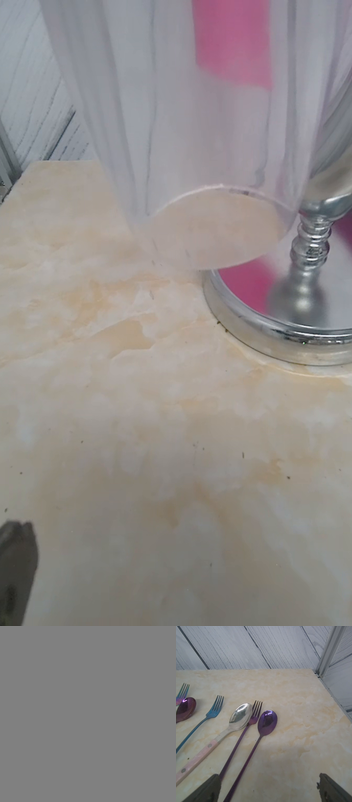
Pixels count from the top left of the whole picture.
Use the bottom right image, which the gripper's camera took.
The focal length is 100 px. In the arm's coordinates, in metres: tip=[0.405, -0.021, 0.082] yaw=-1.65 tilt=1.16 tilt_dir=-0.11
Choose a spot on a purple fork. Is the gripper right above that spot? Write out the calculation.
Purple fork: pixel (239, 743)
Going straight down, the gripper lands at: (271, 784)
Gap right in the image ≈ -0.060 m
Gap up in the image ≈ 0.057 m
Image right, in the arm's axes = (cos(yaw), sin(yaw)) = (cos(-1.65), sin(-1.65)) = (-0.079, -0.997)
Image up, in the arm's axes = (-sin(yaw), cos(yaw)) = (0.997, -0.079)
Move = gap right × image right + gap up × image up = -0.060 × (-0.079, -0.997) + 0.057 × (0.997, -0.079) = (0.062, 0.055) m
Goal = tip + move = (0.405, -0.021) + (0.062, 0.055) = (0.467, 0.034) m
Distance to move = √(0.062² + 0.055²) = 0.083 m
Lined up (within 0.02 m)? 0.083 ≥ 0.02, so no
